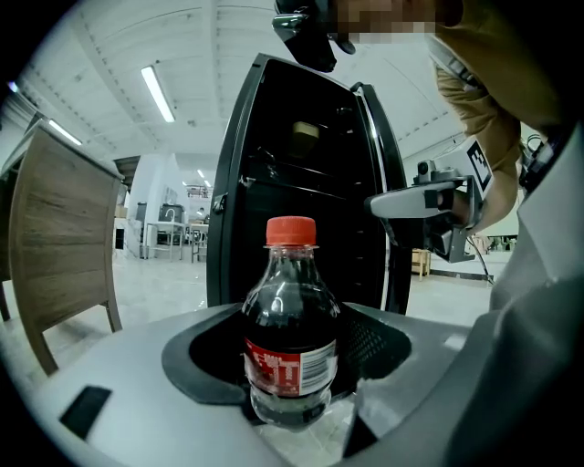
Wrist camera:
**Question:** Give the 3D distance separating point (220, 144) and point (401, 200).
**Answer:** Close to 3.71 metres.

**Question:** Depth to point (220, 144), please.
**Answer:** That's 2.66 metres.

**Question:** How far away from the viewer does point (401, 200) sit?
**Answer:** 0.12 metres or so.

